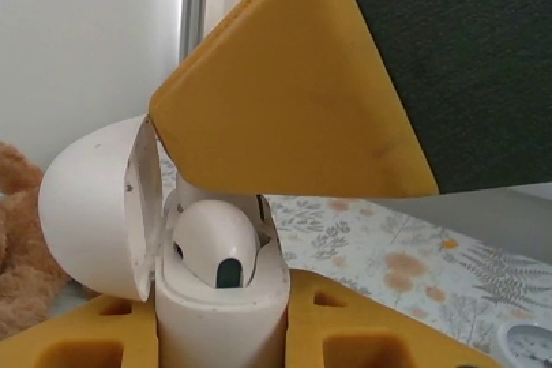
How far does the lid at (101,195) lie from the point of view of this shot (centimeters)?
About 8 cm
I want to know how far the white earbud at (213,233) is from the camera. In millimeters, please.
About 79 mm
